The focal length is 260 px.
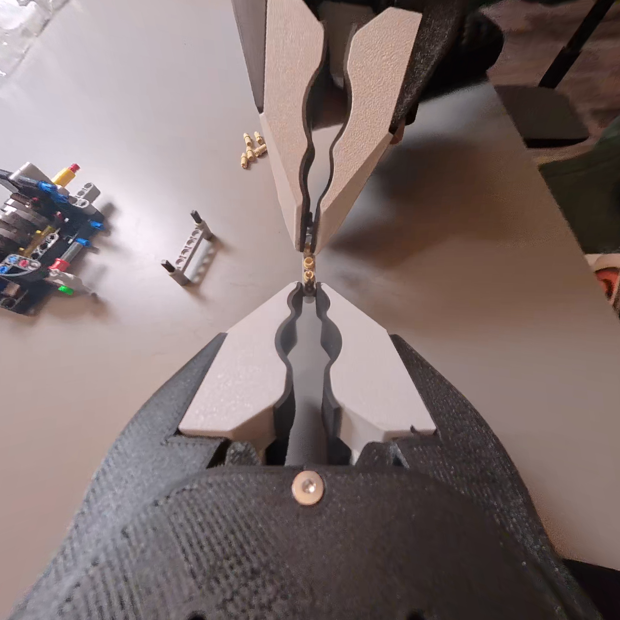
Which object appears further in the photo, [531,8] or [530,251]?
[531,8]

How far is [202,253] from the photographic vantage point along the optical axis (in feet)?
0.624

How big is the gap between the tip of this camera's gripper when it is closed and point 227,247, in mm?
79

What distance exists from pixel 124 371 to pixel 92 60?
1.157ft

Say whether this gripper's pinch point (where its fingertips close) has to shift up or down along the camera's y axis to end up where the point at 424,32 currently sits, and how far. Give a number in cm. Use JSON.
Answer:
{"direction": "up", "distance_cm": 9.5}

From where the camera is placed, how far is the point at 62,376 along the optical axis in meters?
0.158

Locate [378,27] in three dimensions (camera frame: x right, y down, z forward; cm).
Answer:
(2.7, -11.3, 10.4)

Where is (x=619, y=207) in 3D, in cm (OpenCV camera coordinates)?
(22.8, -7.6, 19.2)

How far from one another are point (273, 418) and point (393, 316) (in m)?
0.123

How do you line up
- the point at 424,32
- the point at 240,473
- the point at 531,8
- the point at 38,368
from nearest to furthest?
the point at 240,473
the point at 424,32
the point at 38,368
the point at 531,8

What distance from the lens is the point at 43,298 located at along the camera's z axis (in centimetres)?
17.8

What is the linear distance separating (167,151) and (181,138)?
0.065 feet

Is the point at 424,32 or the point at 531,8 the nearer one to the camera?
the point at 424,32

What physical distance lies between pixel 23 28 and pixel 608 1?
0.863 meters

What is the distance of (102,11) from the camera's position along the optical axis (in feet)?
1.045

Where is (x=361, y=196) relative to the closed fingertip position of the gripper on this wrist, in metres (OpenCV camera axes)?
(0.041, -0.076, 0.054)

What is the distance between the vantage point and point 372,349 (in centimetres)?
8.9

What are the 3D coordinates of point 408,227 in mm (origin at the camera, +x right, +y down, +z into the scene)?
(74, -62, 195)

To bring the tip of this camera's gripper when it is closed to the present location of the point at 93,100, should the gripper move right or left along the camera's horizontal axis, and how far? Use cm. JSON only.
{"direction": "left", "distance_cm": 21.3}

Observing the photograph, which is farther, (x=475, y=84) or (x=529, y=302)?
(x=475, y=84)

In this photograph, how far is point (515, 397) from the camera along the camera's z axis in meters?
0.150

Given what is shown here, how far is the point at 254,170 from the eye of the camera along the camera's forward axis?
0.720ft

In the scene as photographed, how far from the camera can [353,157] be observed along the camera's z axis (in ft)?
0.388

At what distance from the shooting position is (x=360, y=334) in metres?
0.096

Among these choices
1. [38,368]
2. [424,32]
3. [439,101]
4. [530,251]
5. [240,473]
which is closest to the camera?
[240,473]

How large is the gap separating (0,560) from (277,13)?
279mm

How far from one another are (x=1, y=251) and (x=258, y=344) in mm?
201
